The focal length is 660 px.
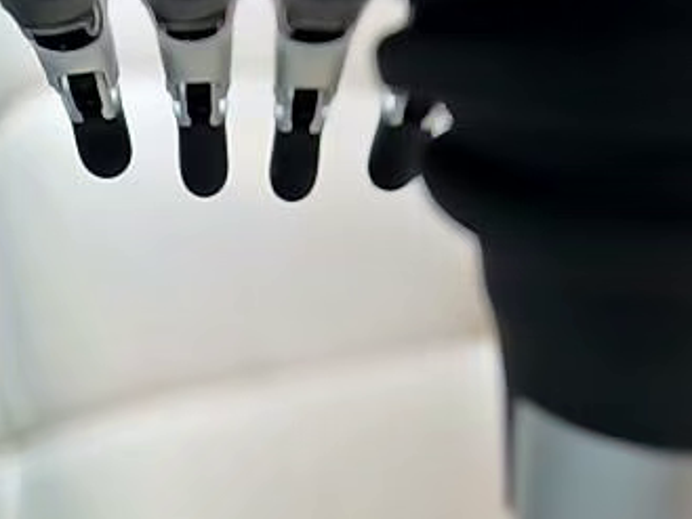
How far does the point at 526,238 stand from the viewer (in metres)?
0.062

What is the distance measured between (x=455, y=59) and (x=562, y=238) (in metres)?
0.019

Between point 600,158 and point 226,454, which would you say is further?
point 226,454

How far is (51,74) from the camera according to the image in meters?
0.138

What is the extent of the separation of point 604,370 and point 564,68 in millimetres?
28

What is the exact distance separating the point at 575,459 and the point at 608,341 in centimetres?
1.4

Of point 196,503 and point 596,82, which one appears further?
point 196,503

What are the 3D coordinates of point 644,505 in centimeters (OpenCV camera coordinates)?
(2.9, 2.4, 6.6)

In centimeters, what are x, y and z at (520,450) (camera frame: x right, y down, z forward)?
(1.9, 2.1, 7.4)

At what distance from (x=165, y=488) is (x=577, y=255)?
297 mm

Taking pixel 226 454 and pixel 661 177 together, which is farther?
pixel 226 454

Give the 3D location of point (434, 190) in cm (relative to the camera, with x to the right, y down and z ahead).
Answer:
(1.0, -0.8, 7.4)

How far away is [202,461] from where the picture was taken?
320 millimetres

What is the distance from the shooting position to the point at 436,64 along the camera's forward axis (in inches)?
2.48

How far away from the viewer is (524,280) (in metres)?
0.064

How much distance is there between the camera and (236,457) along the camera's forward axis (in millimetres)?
325

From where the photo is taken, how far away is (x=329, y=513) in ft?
1.111

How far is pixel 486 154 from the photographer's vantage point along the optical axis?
0.211 feet

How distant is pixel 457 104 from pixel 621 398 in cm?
3.2

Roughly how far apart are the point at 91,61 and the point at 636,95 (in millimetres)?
116

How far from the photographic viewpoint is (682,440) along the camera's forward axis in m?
0.062
